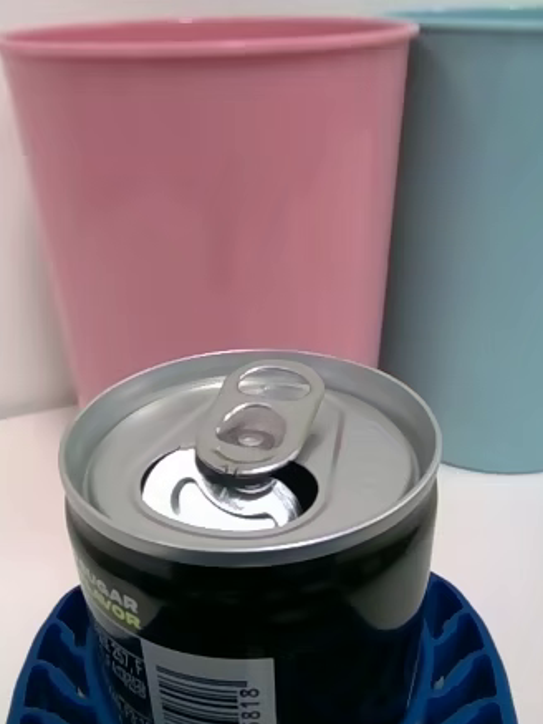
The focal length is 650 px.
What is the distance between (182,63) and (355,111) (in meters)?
0.062

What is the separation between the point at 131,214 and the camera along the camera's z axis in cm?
22.5

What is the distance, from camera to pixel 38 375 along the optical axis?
1.363ft

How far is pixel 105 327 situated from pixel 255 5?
0.688ft

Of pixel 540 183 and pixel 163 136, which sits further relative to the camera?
pixel 540 183

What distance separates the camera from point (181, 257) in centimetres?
23.1

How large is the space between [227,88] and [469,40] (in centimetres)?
12.1

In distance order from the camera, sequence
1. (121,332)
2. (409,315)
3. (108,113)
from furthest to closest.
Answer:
(409,315)
(121,332)
(108,113)

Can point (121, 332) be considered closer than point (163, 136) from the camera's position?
No

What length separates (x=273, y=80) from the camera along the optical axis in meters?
0.201

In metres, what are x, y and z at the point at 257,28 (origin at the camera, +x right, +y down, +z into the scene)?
(-0.007, -0.164, 0.322)

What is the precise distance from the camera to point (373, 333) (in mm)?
298

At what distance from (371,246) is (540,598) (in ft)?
0.564

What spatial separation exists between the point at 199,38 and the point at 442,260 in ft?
0.536

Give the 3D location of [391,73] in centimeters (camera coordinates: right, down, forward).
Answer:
(4.2, -10.2, 23.1)

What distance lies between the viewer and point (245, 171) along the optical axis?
0.215 metres

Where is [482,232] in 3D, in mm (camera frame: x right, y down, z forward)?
(96, -59, 297)

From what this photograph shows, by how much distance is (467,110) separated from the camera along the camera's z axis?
0.904ft

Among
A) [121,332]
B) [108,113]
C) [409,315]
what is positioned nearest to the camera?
[108,113]

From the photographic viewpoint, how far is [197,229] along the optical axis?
225mm

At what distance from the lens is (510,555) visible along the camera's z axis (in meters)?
0.309

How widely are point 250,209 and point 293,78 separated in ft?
0.143
